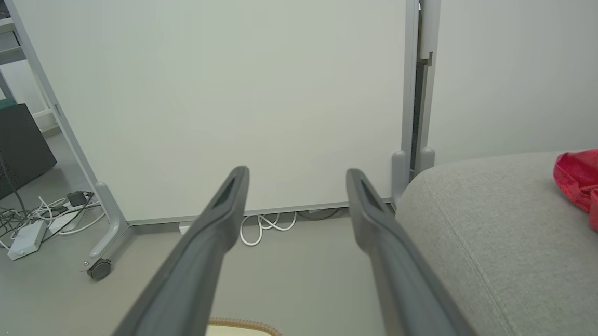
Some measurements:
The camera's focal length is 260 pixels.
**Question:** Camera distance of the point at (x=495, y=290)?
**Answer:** 24 cm

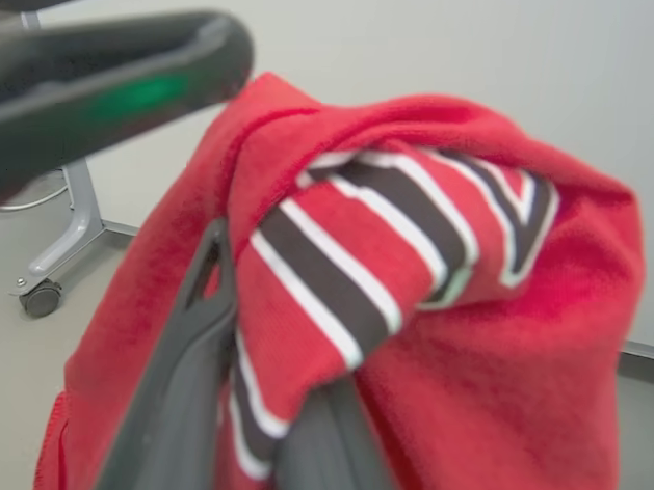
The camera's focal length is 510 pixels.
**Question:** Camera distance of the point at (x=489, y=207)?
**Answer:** 8 cm

